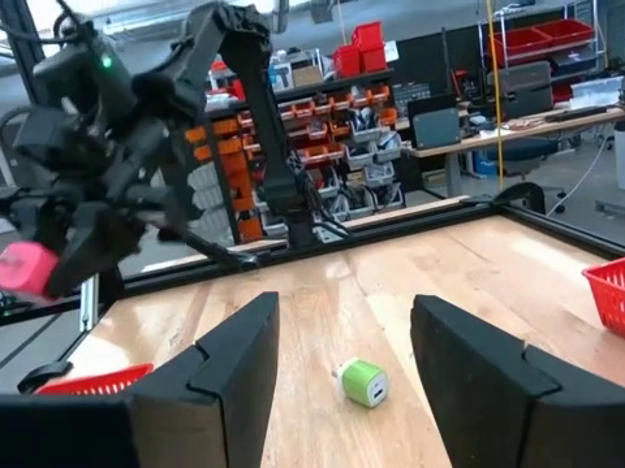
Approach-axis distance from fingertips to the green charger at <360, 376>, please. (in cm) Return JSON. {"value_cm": 20.0}
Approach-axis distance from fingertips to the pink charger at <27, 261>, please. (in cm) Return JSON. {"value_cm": 18.7}
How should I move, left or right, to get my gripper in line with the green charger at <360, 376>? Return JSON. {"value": "right"}
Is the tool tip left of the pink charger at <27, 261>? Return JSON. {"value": false}
